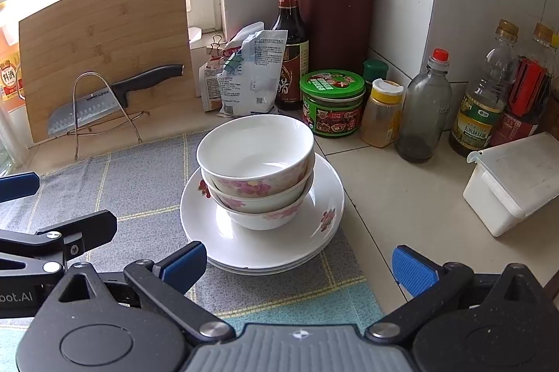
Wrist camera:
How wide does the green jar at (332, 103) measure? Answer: It's about 9.1 cm across.
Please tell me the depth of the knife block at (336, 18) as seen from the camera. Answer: Roughly 42.0 cm from the viewpoint.
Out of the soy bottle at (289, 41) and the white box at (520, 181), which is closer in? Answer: the white box
